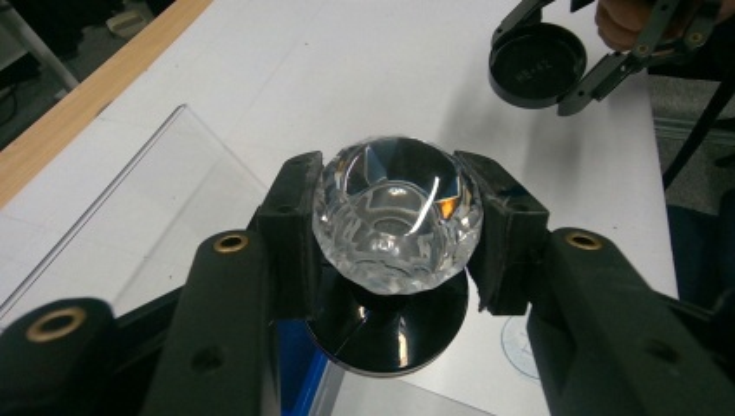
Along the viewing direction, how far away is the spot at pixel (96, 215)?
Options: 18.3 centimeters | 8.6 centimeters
18.3 centimeters
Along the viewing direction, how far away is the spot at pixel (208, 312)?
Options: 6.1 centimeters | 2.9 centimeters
6.1 centimeters
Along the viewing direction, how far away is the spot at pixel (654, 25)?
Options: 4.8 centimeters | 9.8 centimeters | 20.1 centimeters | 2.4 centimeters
20.1 centimeters
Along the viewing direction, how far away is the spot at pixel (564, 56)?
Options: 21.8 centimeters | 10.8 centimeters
21.8 centimeters
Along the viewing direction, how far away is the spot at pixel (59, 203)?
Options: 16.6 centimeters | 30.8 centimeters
30.8 centimeters
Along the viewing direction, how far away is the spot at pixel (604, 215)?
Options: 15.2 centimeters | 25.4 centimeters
25.4 centimeters
